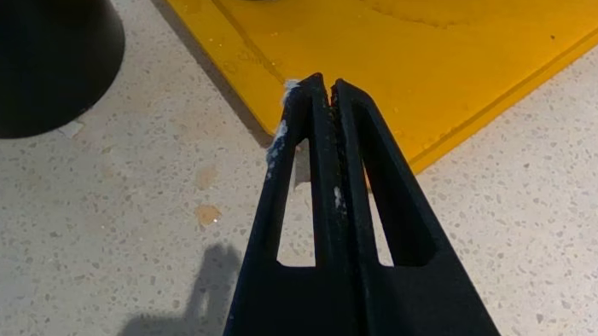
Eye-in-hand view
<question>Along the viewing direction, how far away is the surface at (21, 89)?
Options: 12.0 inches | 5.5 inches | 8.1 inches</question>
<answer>12.0 inches</answer>
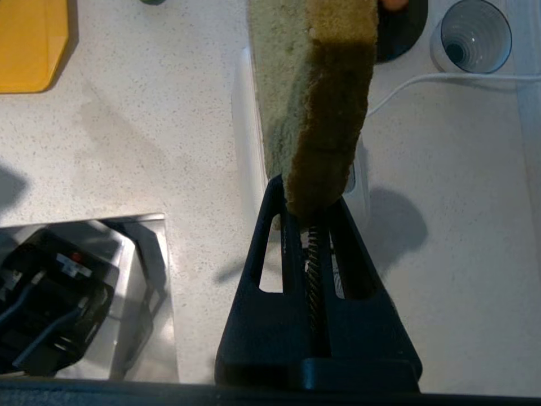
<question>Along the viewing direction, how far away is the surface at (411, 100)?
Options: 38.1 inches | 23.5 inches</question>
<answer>23.5 inches</answer>
